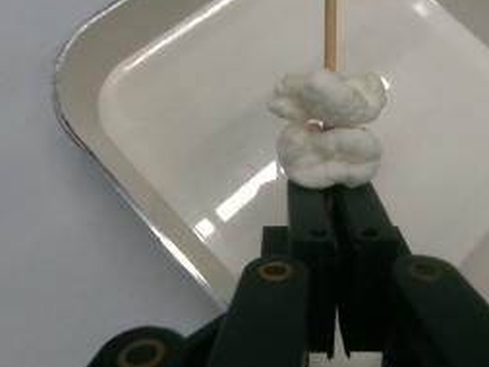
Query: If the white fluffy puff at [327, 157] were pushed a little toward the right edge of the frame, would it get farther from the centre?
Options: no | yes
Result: yes
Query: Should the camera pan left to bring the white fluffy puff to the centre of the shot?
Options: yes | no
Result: no
